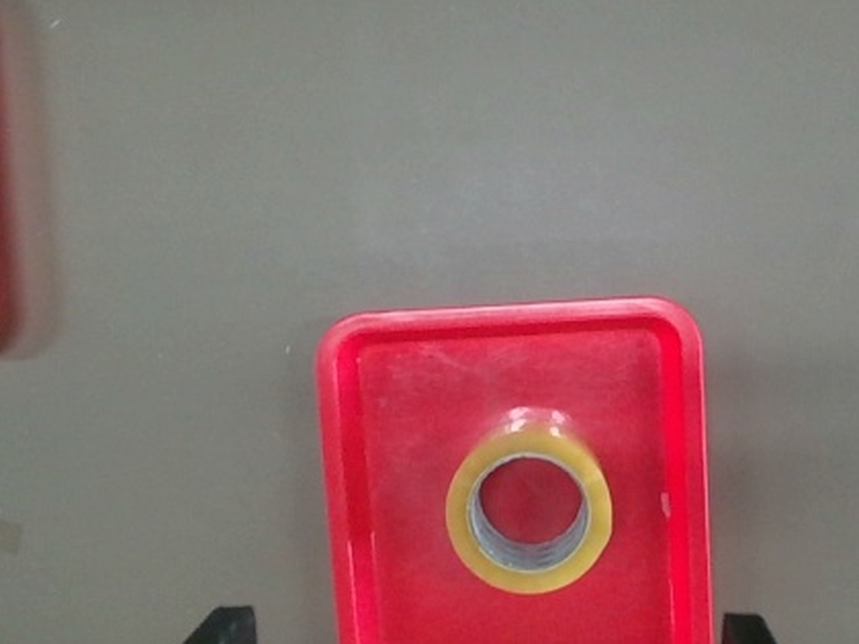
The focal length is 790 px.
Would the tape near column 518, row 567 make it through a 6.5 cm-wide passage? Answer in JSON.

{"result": false}

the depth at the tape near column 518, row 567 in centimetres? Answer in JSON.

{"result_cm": 54.2}

